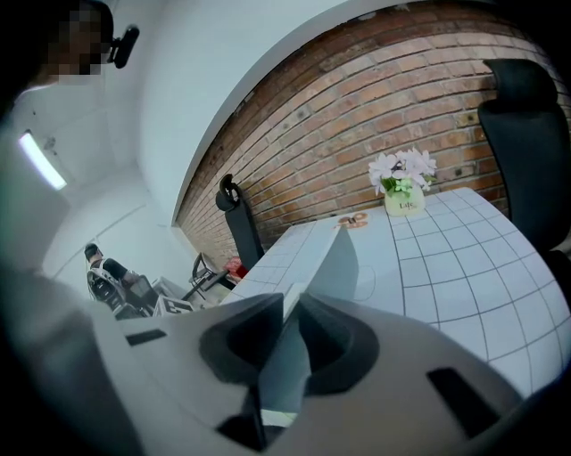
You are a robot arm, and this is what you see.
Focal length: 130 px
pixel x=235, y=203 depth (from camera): 64 centimeters
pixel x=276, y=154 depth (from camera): 60 centimeters
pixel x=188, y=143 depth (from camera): 65 centimeters
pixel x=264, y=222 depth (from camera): 89 centimeters
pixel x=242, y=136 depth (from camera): 63 centimeters
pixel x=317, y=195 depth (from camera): 61 centimeters
